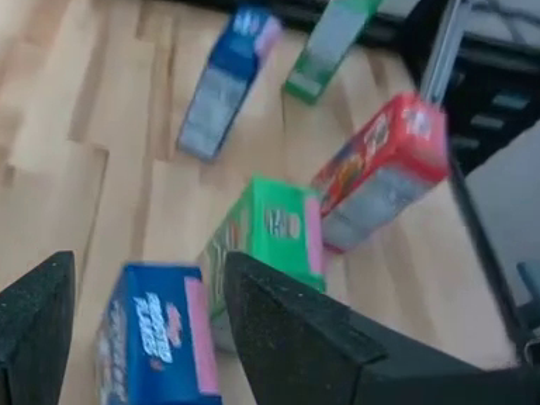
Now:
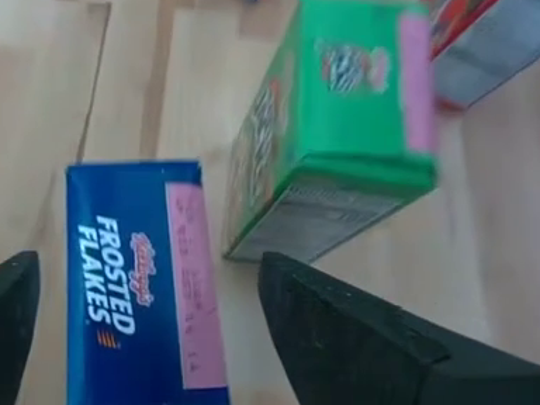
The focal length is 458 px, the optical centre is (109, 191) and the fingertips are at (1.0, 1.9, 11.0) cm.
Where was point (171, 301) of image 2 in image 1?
[190, 345]
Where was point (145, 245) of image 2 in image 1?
[175, 312]
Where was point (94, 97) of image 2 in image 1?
[96, 218]
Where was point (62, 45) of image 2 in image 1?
[73, 176]
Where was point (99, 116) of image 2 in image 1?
[100, 231]
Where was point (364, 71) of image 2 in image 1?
[287, 225]
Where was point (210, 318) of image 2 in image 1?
[210, 356]
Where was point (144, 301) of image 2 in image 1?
[176, 345]
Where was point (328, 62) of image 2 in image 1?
[268, 218]
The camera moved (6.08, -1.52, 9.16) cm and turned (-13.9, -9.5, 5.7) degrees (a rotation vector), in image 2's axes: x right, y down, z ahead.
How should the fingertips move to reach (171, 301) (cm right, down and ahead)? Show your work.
Same point in image 1: (190, 345)
Lens distortion: small
Corrected for the turn = (190, 345) rotated by (13.9, 9.5, -5.7) degrees = (275, 220)
Parallax in x = 275 − 171 = 104 px
Pixels from centre = 275 − 109 = 166 px
Depth = (focal length × move right − pixels from centre × move ahead) / parallax = (458 × 6.08 − 166 × 9.16) / 104 = (2784.64 − 1520.56) / 104 = 1264.08 / 104 = 12.2 cm
Right of the camera = (x − centre x) × depth / focal length = (171 − 109) × 12.2 / 458 = 1.7 cm
Down from the camera = (y − centre y) × depth / focal length = (301 − 191) × 12.2 / 458 = 2.9 cm
Offset = (right, down, depth) − fingertips = (1.7, 2.9, 12.2) − (1.0, 1.9, 11.0) = (0.7, 1.0, 1.2) cm
Between the fingers? maybe
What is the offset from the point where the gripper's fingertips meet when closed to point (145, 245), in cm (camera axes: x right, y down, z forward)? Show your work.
Same point in image 1: (175, 312)
Lens distortion: small
Corrected for the turn = (175, 312) rotated by (13.9, 9.5, -5.7) degrees = (258, 190)
Parallax in x = 258 − 145 = 113 px
Pixels from centre = 258 − 109 = 149 px
Depth = (focal length × move right − pixels from centre × move ahead) / parallax = (458 × 6.08 − 149 × 9.16) / 113 = (2784.64 − 1364.84) / 113 = 1419.8 / 113 = 12.6 cm
Right of the camera = (x − centre x) × depth / focal length = (145 − 109) × 12.6 / 458 = 1.0 cm
Down from the camera = (y − centre y) × depth / focal length = (245 − 191) × 12.6 / 458 = 1.5 cm
Offset = (right, down, depth) − fingertips = (1.0, 1.5, 12.6) − (1.0, 1.9, 11.0) = (0.0, -0.4, 1.6) cm
Between the fingers? no
